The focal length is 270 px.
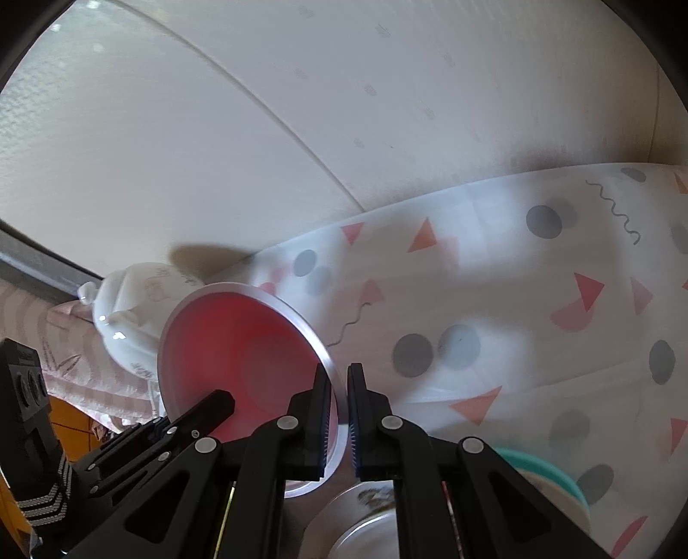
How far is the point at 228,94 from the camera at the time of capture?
5.38 inches

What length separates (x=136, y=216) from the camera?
0.794 ft

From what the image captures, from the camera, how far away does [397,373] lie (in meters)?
0.18

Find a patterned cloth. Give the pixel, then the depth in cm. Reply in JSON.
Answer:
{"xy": [495, 267], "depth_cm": 16.5}

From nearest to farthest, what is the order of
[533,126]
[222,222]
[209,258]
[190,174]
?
[533,126] < [190,174] < [222,222] < [209,258]

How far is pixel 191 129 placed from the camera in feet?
0.52

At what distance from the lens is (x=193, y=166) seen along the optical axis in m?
0.19

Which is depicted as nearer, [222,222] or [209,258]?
[222,222]

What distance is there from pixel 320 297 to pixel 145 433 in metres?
0.19

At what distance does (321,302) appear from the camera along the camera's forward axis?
9.56 inches

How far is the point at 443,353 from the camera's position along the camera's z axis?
0.17 m

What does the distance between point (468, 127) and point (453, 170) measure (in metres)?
0.05

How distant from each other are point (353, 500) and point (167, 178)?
1.012 ft

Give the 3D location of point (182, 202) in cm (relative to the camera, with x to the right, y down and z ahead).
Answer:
(-16.7, -10.3, 23.5)

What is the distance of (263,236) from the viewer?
0.973 feet

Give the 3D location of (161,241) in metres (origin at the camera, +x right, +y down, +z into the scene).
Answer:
(-0.235, -0.077, 0.290)

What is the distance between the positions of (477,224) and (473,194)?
0.108 feet

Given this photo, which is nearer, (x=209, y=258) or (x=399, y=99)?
(x=399, y=99)
